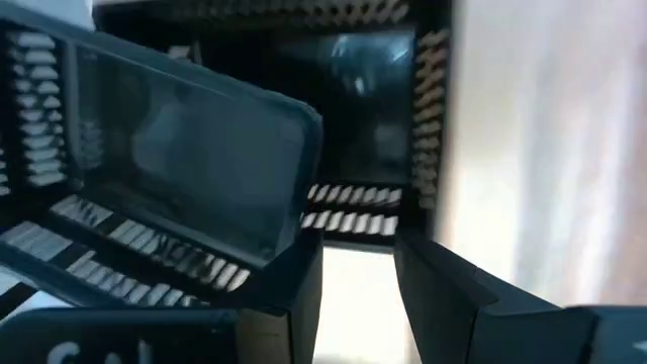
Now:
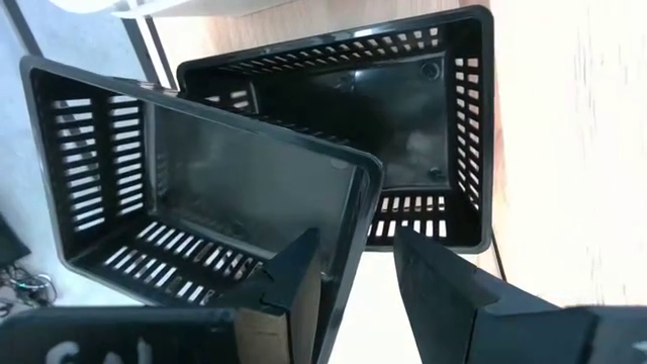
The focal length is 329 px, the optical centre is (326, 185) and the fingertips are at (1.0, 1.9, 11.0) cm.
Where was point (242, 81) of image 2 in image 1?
[184, 35]
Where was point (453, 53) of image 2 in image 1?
[420, 29]
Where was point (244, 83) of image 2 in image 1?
[187, 37]
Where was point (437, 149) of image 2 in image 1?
[396, 139]
